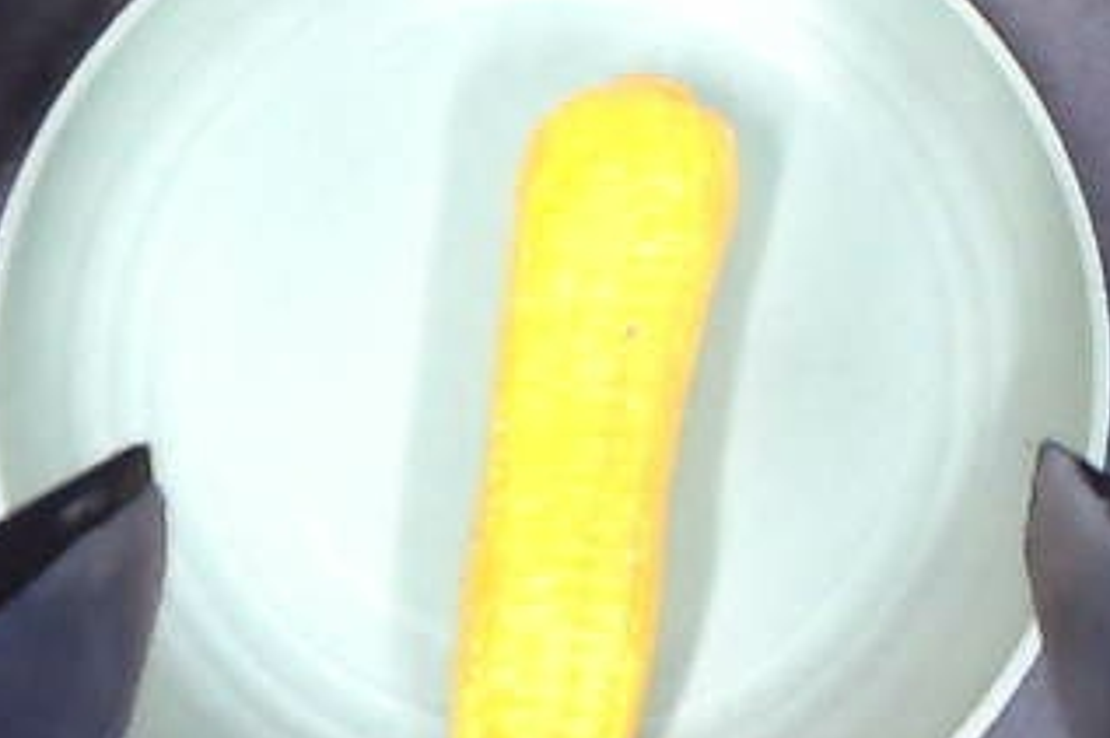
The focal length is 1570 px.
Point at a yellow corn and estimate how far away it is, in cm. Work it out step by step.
Location: (593, 449)
Endpoints: (485, 459), (671, 492)
Span in pixels = sqrt((671 - 485)^2 + (492 - 459)^2) = 189 px
Real span: about 3.2 cm
Depth = focal length * real span / span in pixels = 1570 * 3.2 / 189 = 26.6 cm
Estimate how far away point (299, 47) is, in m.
0.312
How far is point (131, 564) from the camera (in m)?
0.102
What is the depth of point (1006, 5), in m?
0.321
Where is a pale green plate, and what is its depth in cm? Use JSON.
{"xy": [222, 187], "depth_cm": 30.9}
